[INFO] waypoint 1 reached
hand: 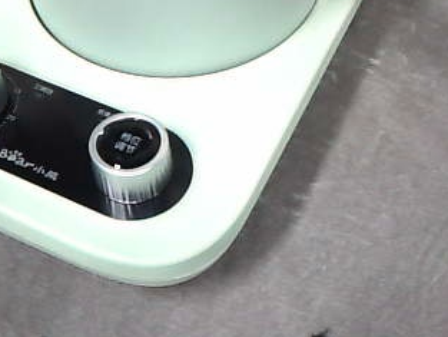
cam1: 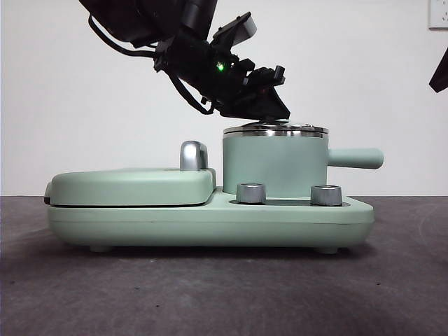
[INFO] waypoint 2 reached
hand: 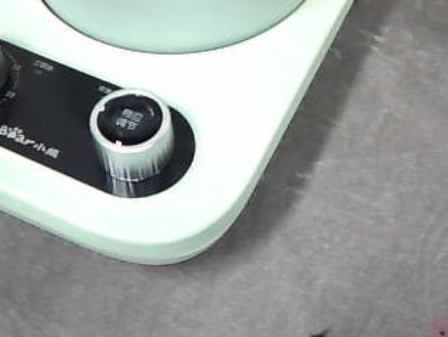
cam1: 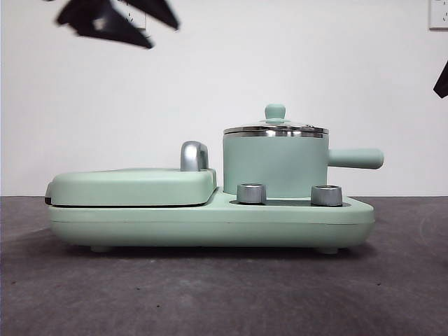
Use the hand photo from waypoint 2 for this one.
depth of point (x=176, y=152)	0.27m
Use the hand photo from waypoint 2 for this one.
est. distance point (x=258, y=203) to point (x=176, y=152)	0.07m
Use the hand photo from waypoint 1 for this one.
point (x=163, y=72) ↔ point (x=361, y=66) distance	0.14m
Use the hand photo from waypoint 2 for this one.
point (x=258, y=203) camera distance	0.33m
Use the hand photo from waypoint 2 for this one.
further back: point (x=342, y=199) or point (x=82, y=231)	point (x=342, y=199)
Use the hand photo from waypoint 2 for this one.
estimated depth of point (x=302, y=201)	0.33m
